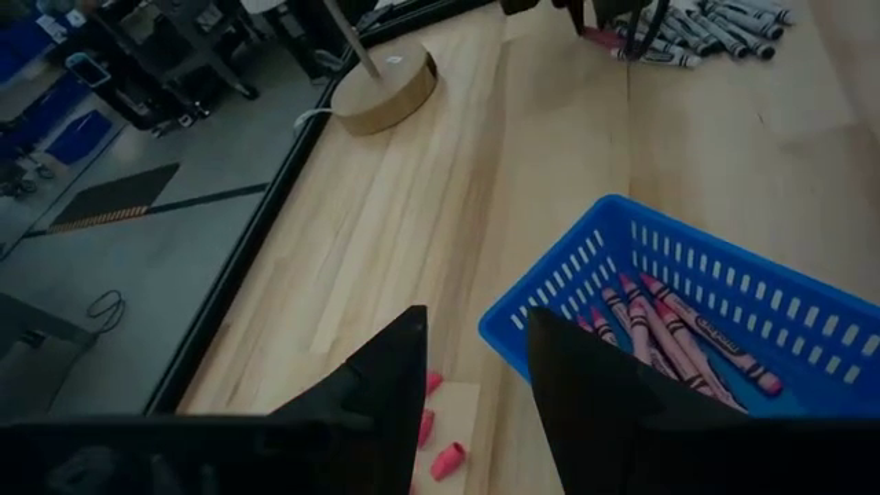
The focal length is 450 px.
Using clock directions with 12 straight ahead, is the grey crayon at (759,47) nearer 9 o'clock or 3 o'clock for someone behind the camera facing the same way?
3 o'clock

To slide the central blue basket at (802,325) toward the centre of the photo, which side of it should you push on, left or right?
right

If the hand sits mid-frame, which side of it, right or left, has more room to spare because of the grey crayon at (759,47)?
left

